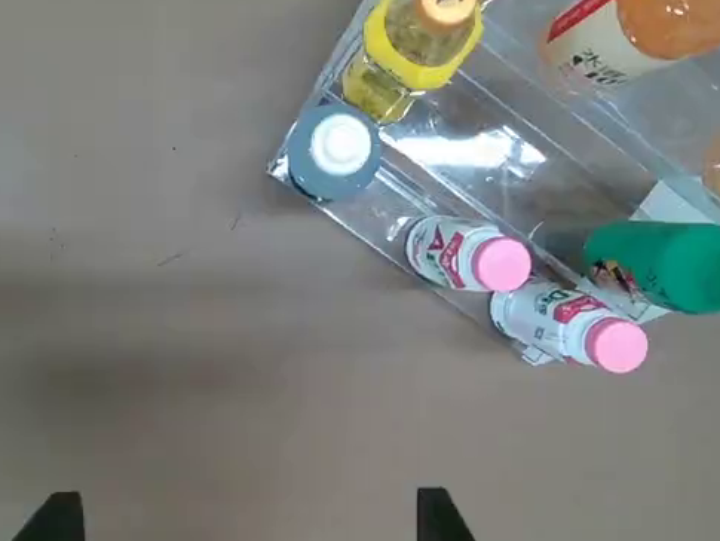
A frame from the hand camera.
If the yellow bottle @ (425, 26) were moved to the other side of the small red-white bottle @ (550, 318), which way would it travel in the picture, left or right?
right
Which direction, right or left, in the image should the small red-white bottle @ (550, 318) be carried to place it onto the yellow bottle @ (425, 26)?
left
